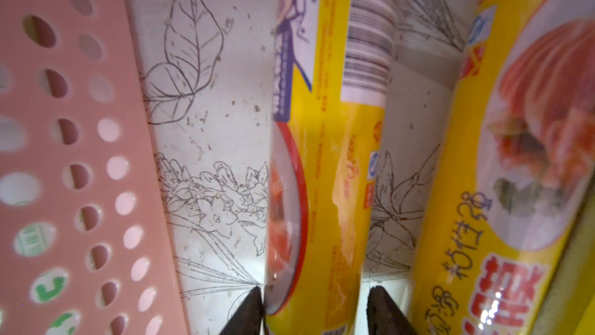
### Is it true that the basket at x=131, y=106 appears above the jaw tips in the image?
Yes.

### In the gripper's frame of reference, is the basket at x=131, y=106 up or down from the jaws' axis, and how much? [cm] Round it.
Up 7 cm.

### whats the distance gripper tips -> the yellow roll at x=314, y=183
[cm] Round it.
5 cm.

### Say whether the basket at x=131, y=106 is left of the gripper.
Yes.

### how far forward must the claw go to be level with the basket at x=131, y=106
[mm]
40 mm.

